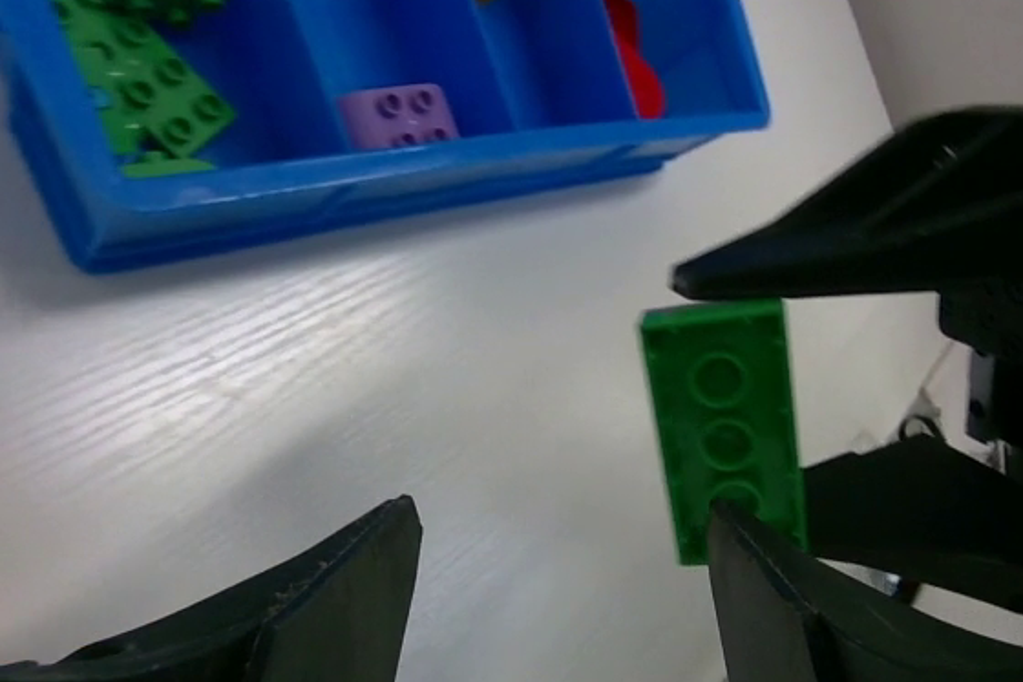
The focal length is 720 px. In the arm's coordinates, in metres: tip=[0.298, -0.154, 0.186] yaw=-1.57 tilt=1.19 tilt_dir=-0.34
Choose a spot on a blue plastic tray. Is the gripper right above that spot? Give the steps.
Blue plastic tray: pixel (525, 64)
Where the gripper would land: (285, 542)
Offset right in the picture: about 0.105 m
Offset up in the picture: about 0.260 m
Picture right, in the arm's axes = (cos(yaw), sin(yaw)) = (cos(-1.57), sin(-1.57)) = (0.001, -1.000)
Picture up, in the arm's axes = (-sin(yaw), cos(yaw)) = (1.000, 0.001)
Move = offset right * picture right + offset up * picture up = 0.105 * (0.001, -1.000) + 0.260 * (1.000, 0.001) = (0.260, -0.105) m
Goal = tip + move = (0.298, -0.154) + (0.260, -0.105) = (0.558, -0.259) m
Distance to move = sqrt(0.260^2 + (-0.105)^2) = 0.280 m
Lined up (within 0.02 m)? 0.280 >= 0.02, so no
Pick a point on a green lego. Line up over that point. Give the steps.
Green lego: pixel (717, 357)
Where the gripper would land: (285, 542)
Offset right in the picture: about 0.026 m
Offset up in the picture: about 0.034 m
Picture right, in the arm's axes = (cos(yaw), sin(yaw)) = (cos(-1.57), sin(-1.57)) = (0.001, -1.000)
Picture up, in the arm's axes = (-sin(yaw), cos(yaw)) = (1.000, 0.001)
Move = offset right * picture right + offset up * picture up = 0.026 * (0.001, -1.000) + 0.034 * (1.000, 0.001) = (0.034, -0.026) m
Goal = tip + move = (0.298, -0.154) + (0.034, -0.026) = (0.332, -0.180) m
Distance to move = sqrt(0.034^2 + (-0.026)^2) = 0.043 m
Lined up before the move (within 0.02 m)? 0.043 >= 0.02, so no
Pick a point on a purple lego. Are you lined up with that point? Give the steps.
Purple lego: pixel (408, 116)
Where the gripper would land: (285, 542)
Offset right in the picture: about 0.022 m
Offset up in the picture: about 0.173 m
Picture right, in the arm's axes = (cos(yaw), sin(yaw)) = (cos(-1.57), sin(-1.57)) = (0.001, -1.000)
Picture up, in the arm's axes = (-sin(yaw), cos(yaw)) = (1.000, 0.001)
Move = offset right * picture right + offset up * picture up = 0.022 * (0.001, -1.000) + 0.173 * (1.000, 0.001) = (0.173, -0.022) m
Goal = tip + move = (0.298, -0.154) + (0.173, -0.022) = (0.471, -0.176) m
Distance to move = sqrt(0.173^2 + (-0.022)^2) = 0.174 m
Lined up (within 0.02 m)? 0.174 >= 0.02, so no
